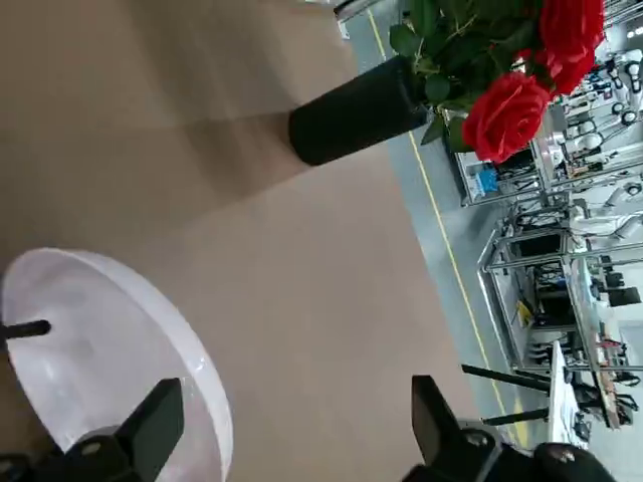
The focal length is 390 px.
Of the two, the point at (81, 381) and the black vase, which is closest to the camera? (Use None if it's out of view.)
the point at (81, 381)
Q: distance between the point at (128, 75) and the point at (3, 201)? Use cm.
17.6 centimetres
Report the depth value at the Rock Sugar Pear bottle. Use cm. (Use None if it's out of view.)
None
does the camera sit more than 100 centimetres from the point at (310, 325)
no
